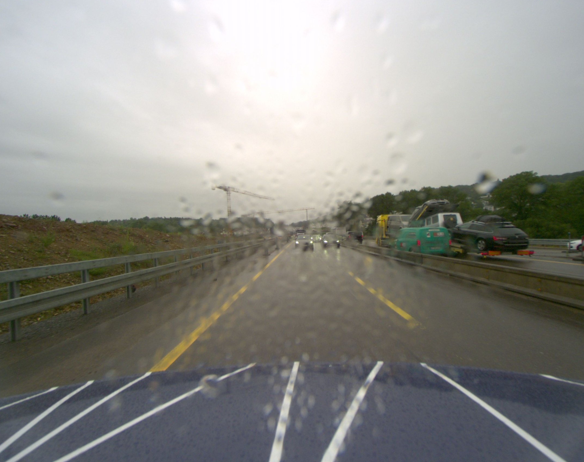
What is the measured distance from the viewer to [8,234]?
11.0 metres

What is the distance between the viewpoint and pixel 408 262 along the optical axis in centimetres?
1196

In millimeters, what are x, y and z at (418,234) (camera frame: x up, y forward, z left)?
(-201, 13007, -6817)

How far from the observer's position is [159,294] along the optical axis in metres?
7.69

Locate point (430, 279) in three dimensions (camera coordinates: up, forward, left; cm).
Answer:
(-191, 946, -545)

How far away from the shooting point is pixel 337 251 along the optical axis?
21812 millimetres

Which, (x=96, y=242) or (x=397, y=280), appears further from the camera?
(x=96, y=242)

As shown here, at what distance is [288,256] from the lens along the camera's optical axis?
1829 cm

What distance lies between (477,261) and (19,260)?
20986 millimetres

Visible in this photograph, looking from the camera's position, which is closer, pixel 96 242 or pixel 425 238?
pixel 425 238

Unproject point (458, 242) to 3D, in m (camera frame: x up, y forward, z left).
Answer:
(-0.61, 12.24, -8.42)

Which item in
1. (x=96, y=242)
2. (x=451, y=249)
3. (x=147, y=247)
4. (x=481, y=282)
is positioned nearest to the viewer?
(x=481, y=282)

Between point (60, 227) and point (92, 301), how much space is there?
12349mm

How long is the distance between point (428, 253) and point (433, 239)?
2.42 ft

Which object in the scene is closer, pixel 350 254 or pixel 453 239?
pixel 453 239

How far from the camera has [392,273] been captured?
9.98 meters

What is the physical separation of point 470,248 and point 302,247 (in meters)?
13.8

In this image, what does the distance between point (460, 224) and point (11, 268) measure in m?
22.1

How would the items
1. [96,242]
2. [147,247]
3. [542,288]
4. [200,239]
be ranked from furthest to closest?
[200,239] → [147,247] → [96,242] → [542,288]

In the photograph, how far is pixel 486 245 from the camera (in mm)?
12347

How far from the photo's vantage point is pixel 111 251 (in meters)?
14.5

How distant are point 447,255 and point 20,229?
20.3 metres

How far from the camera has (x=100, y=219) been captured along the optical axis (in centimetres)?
1737
